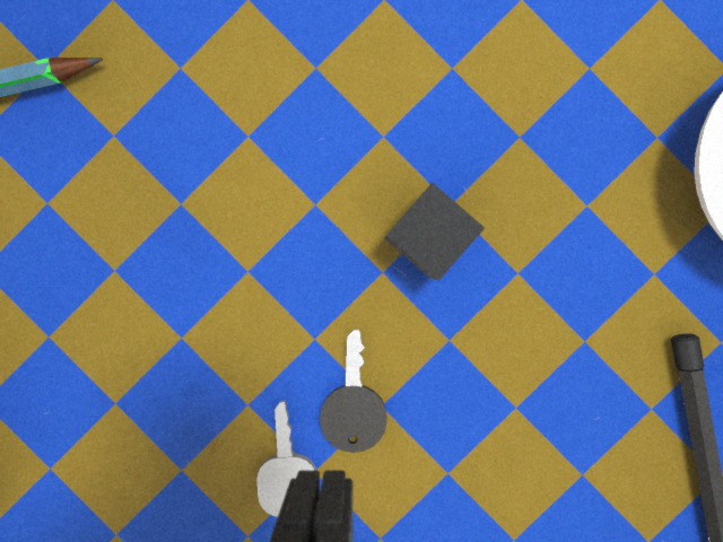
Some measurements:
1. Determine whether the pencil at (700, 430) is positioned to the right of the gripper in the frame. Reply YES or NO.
YES
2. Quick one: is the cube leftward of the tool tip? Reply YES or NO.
NO
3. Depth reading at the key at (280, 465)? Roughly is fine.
8 inches
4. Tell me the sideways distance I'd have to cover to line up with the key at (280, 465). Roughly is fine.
1 inch to the left
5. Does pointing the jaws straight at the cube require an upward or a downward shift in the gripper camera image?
Up
